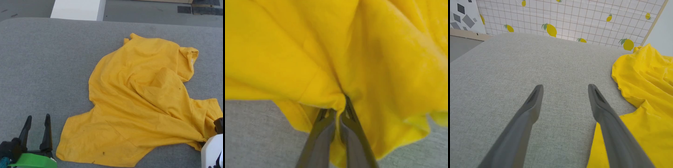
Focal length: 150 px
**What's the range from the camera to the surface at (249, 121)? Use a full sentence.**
From the viewpoint of this photo, the surface at (249, 121) is 0.100 meters away.

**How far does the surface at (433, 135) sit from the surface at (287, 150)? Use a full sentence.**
Measured point to point, the surface at (287, 150) and the surface at (433, 135) are 0.091 meters apart.

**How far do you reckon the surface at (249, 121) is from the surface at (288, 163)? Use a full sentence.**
The direct distance between the surface at (249, 121) and the surface at (288, 163) works out to 0.038 meters.

